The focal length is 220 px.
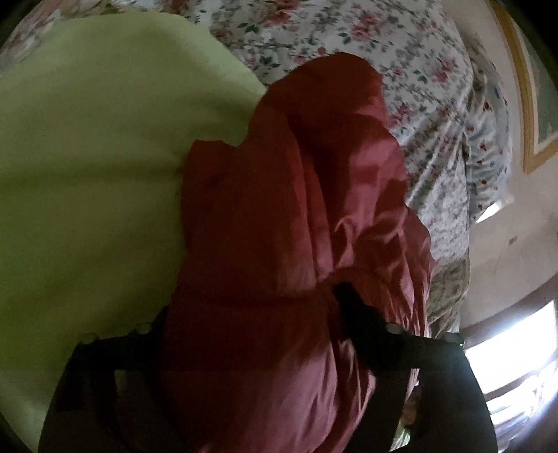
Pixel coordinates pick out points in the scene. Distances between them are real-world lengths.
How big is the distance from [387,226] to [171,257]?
145 mm

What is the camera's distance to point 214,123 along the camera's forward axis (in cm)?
16.7

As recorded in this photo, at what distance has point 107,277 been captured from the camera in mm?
91

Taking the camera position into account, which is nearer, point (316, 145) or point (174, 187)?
point (316, 145)

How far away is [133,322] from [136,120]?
13.4 centimetres

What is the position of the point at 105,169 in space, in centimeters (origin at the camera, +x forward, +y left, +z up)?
(10.2, 10.3, 3.6)

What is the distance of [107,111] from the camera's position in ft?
0.34

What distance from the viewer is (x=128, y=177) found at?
0.12 meters

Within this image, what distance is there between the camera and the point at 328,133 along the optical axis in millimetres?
101

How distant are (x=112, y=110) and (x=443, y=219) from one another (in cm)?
71.0

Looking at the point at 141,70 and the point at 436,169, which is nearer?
the point at 141,70

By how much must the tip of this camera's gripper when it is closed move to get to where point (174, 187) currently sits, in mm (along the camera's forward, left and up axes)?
(8, 66, 63)

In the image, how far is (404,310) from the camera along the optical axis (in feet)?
0.45

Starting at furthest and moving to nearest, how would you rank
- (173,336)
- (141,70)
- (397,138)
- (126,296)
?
1. (397,138)
2. (141,70)
3. (126,296)
4. (173,336)

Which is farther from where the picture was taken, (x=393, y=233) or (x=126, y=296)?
(x=393, y=233)

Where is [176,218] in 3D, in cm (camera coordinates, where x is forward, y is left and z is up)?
(13.5, 6.2, 0.7)

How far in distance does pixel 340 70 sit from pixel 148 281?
170mm

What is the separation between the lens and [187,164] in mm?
141

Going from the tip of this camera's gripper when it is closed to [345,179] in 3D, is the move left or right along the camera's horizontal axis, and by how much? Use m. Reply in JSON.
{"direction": "right", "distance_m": 0.038}

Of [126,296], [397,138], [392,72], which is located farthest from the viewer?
[397,138]

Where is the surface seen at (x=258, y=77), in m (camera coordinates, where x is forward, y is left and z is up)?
(0.232, 0.014, 0.198)

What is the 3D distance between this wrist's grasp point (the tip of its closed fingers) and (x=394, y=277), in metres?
0.09

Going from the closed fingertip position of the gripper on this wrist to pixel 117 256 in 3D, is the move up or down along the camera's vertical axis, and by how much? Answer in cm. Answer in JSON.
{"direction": "up", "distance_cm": 1.9}

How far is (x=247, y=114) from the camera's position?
7.65 inches

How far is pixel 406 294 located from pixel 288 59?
28.7cm

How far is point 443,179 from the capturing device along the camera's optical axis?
34.9 centimetres

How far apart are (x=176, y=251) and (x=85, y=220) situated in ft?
0.20
